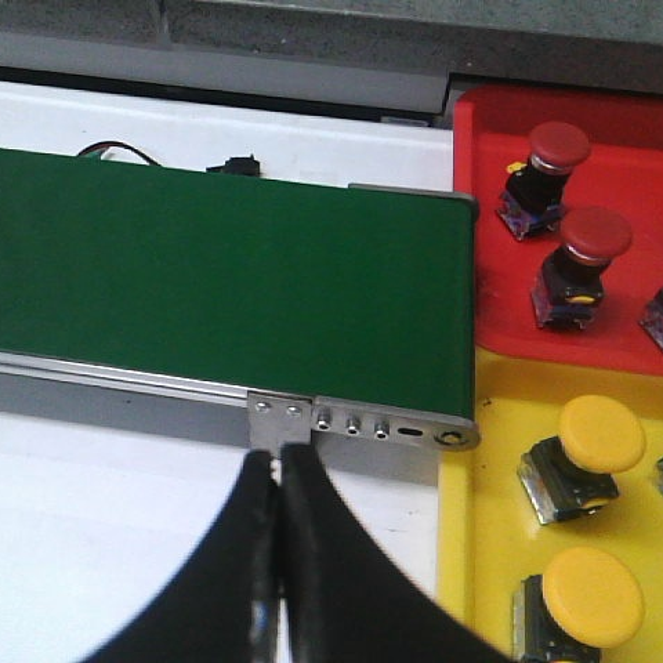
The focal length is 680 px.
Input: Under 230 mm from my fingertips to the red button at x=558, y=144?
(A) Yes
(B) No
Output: B
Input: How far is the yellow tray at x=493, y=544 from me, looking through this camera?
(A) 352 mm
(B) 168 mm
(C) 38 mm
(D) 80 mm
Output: A
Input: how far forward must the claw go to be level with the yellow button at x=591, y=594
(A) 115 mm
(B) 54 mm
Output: A
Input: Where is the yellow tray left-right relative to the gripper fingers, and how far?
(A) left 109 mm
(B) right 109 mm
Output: B
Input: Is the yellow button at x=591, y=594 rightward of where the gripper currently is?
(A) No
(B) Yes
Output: B
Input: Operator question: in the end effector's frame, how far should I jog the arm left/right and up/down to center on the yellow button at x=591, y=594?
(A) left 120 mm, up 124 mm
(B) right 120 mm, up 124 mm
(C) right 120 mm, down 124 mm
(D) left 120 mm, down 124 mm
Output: C
